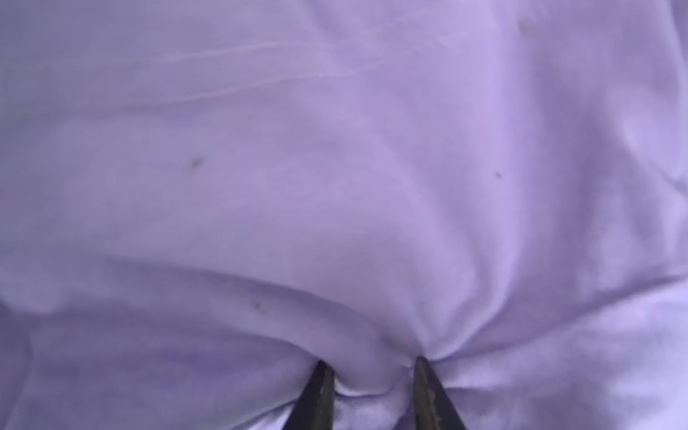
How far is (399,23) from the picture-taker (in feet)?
0.233

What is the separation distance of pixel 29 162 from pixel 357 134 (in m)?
0.079

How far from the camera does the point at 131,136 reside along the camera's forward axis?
79 mm

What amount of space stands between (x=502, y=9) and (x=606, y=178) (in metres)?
0.049

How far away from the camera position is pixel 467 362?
100 millimetres

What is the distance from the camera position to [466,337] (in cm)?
9.8

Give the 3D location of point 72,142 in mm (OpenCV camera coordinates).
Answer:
(-66, -17, 79)

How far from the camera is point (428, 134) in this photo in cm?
7.7

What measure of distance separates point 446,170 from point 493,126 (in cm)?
1.6

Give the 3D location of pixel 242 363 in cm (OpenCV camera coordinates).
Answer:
(-3.2, 4.4, 10.0)

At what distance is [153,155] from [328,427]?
0.082m

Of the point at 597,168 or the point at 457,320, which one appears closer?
the point at 597,168

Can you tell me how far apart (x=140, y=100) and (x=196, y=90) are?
13 mm

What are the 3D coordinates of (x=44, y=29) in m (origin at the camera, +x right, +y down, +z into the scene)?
(-0.066, -0.039, 0.072)

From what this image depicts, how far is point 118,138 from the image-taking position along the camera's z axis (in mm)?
79

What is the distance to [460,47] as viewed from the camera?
7.1cm

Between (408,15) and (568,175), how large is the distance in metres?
0.058

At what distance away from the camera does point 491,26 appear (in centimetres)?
7.0

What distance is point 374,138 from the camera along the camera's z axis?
0.078m

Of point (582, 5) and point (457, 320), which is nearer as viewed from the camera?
point (582, 5)
